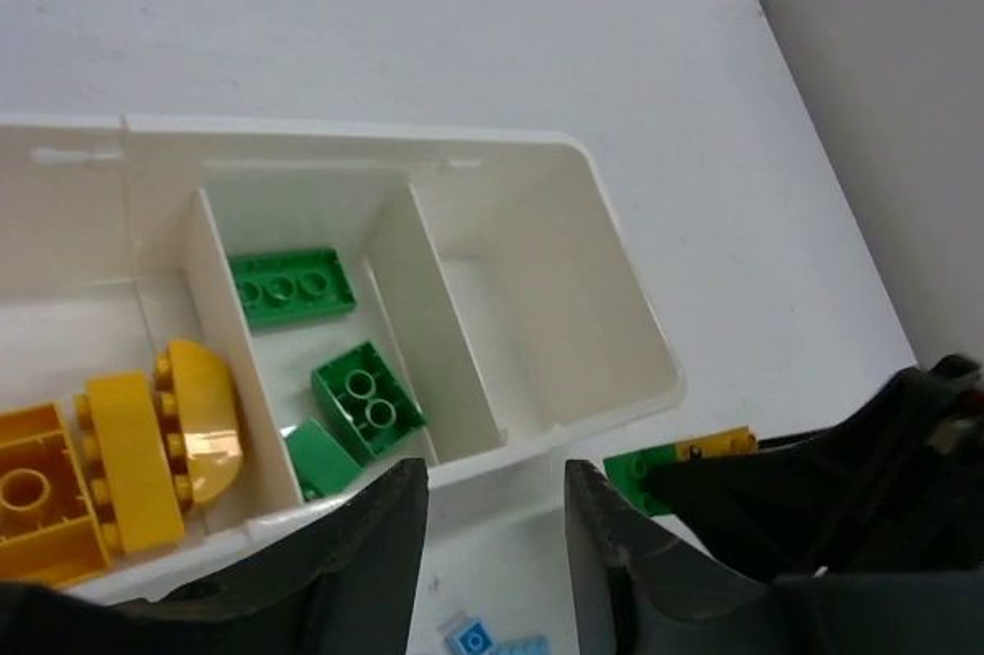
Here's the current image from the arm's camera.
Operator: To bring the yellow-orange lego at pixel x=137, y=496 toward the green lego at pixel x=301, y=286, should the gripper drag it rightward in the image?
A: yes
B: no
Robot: A
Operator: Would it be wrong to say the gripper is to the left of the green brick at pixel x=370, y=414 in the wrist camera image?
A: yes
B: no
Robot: A
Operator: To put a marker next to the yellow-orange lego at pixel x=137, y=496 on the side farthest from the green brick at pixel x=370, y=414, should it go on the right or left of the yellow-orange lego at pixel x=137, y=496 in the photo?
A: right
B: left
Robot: B
